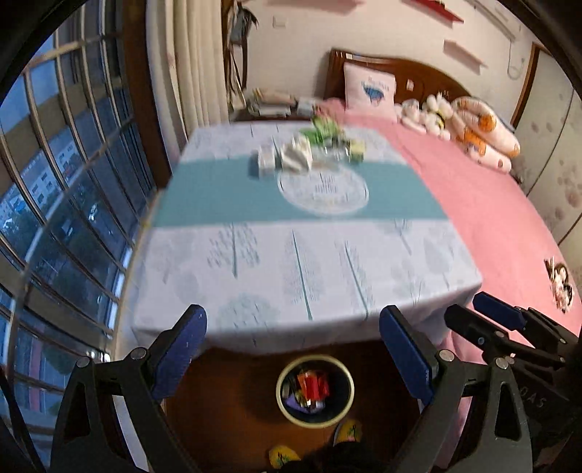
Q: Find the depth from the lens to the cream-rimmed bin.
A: approx. 50.2 cm
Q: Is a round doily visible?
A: yes
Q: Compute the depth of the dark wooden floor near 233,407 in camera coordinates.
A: approx. 69.8 cm
